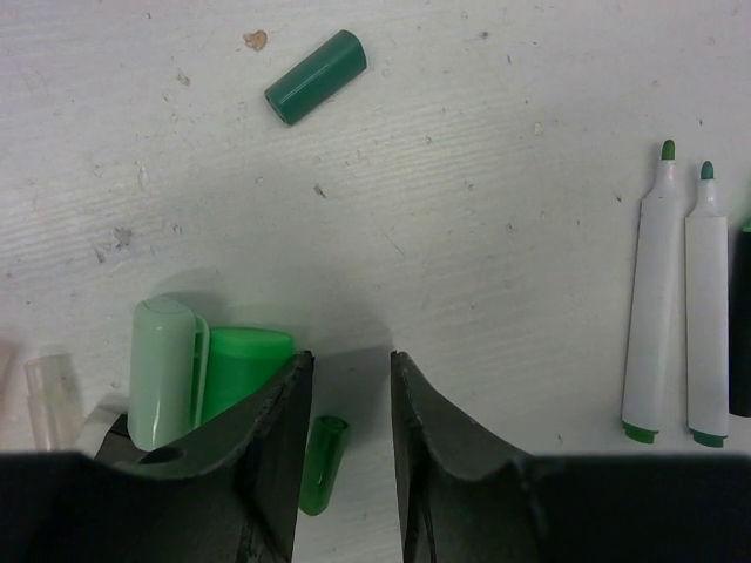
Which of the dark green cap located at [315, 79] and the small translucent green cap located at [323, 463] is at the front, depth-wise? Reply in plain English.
The dark green cap is in front.
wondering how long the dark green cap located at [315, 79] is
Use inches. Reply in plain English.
Probably 1.2 inches.
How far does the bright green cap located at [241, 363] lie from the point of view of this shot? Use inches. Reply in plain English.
5.3 inches.
